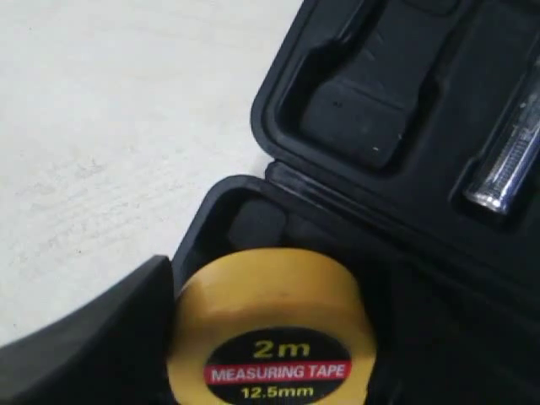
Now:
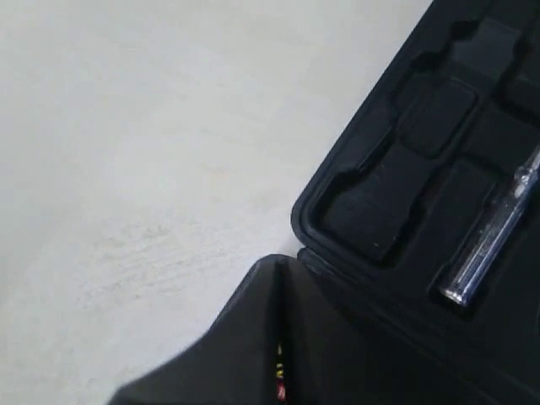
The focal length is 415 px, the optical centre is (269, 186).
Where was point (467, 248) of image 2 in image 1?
[505, 132]
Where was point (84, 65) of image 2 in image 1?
out of view
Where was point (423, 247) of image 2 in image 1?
[441, 139]
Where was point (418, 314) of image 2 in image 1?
[439, 232]
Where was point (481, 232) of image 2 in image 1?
[523, 106]
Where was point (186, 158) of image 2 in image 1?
[114, 67]
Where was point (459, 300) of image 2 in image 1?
[496, 206]
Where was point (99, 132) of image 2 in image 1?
[3, 50]
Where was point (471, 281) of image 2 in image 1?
[512, 177]
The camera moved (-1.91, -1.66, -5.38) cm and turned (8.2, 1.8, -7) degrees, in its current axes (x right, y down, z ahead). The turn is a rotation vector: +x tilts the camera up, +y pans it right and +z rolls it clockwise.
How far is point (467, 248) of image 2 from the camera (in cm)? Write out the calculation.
Match in image 1: (505, 132)
Lens distortion: small
Without the rotation = (505, 132) rotated by (-8.2, -1.8, 7) degrees = (488, 220)
Parallax in y = 220 - 248 = -28 px
Pixels from centre = 220 - 186 = 34 px
Depth = (focal length * move down - pixels from centre * move ahead) / parallax = (415 * (-1.66) - 34 * (-5.38)) / (-28) = (-688.9 - (-182.92)) / (-28) = -505.98 / (-28) = 18.1 cm
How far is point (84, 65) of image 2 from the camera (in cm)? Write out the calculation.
Match in image 1: out of view, so can't triangulate
Depth ≈ 26.0 cm
